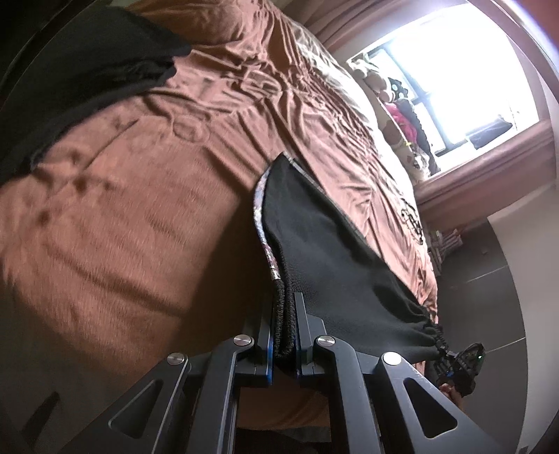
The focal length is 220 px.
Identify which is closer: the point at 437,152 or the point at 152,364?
the point at 152,364

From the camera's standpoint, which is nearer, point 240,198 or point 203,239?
point 203,239

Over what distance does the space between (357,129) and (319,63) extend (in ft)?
1.25

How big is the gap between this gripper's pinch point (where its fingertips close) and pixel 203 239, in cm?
10.2

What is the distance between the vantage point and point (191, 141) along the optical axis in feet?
0.74

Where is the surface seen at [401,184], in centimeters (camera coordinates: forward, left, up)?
(106.5, -69.7, 32.3)

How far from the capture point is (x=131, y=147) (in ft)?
0.54

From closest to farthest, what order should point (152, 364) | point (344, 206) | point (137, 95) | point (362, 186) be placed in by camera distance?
point (152, 364) → point (137, 95) → point (344, 206) → point (362, 186)

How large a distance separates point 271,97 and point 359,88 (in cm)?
102.9

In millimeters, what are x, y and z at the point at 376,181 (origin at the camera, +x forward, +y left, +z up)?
(667, -328, 206)

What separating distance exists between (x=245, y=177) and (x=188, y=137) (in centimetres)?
9.1

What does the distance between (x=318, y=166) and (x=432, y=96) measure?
8.139 feet

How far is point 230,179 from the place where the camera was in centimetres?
24.6

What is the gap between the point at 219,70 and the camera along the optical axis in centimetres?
32.1

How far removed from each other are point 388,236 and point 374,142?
561 mm

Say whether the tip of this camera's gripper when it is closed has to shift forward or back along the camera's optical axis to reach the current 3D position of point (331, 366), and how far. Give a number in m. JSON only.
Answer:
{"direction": "back", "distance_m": 0.069}

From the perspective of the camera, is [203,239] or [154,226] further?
[203,239]

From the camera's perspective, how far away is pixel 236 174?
0.25 metres

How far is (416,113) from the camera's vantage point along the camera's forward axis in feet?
4.56

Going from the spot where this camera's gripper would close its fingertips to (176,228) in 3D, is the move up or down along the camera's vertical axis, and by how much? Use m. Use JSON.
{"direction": "up", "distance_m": 0.046}

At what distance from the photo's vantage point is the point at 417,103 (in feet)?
5.56

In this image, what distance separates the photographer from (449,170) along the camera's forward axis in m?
1.34

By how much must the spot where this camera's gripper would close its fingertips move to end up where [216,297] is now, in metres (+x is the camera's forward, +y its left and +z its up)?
(0.049, 0.056, -0.015)

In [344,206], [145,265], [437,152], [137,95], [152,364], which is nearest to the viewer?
[152,364]

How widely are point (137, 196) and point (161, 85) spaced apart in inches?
7.46

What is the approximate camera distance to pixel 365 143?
81.5 cm

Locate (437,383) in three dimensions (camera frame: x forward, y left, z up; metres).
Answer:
(0.251, -0.292, -0.265)
